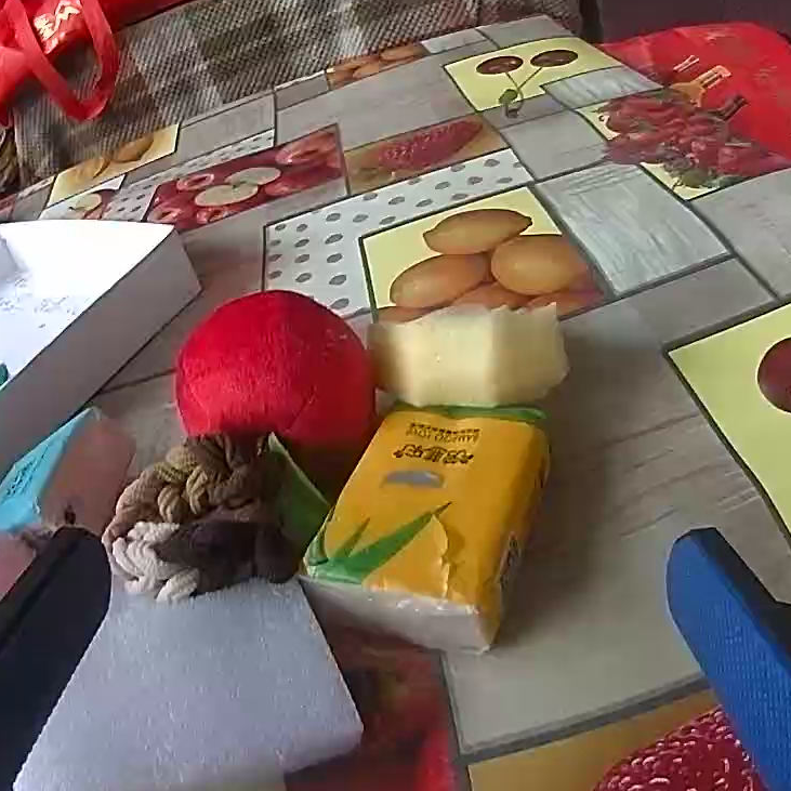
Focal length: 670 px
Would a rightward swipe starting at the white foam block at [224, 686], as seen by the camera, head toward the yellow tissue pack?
Yes
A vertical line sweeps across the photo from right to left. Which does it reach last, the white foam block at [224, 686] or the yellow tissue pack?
The white foam block
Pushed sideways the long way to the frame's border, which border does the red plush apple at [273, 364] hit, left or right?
Right
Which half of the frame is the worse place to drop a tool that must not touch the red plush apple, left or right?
Left
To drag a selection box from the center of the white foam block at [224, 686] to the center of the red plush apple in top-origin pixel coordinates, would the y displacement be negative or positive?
Negative
